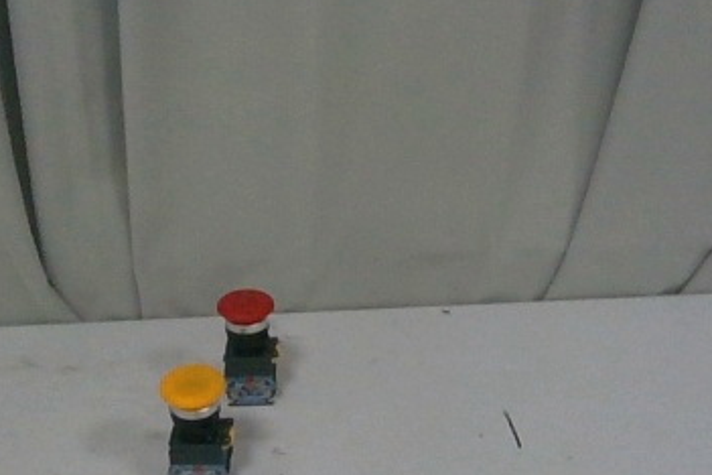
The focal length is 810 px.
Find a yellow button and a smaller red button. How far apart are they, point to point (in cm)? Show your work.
Yellow button: at (189, 386), depth ~ 45.8 cm
Smaller red button: at (244, 305), depth ~ 53.3 cm
Offset across the image ~ 5.7 cm
Depth offset = 53.3 - 45.8 = 7.5 cm
Straight-line distance = sqrt(offset across the image**2 + depth offset**2) = sqrt(5.7**2 + 7.5**2) = 9.4 cm
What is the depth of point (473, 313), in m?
0.659
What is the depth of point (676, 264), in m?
0.643
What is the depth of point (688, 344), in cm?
61.3
